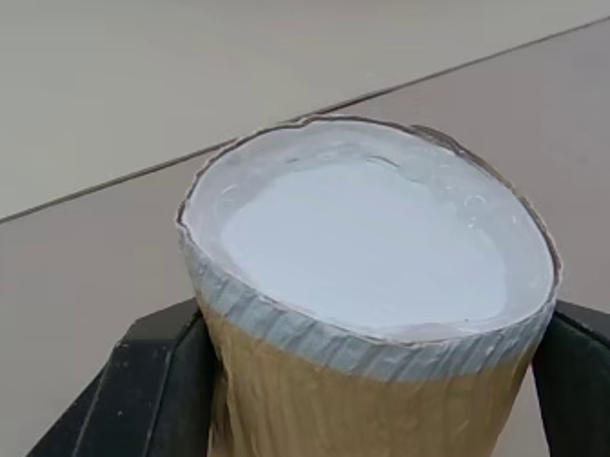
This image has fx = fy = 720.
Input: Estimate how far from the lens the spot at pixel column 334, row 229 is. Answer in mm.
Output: 95 mm
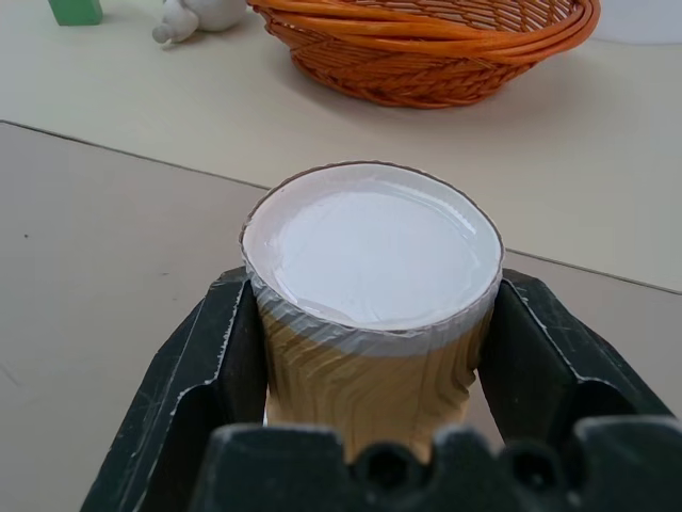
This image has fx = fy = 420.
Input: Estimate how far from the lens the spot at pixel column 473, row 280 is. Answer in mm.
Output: 77 mm
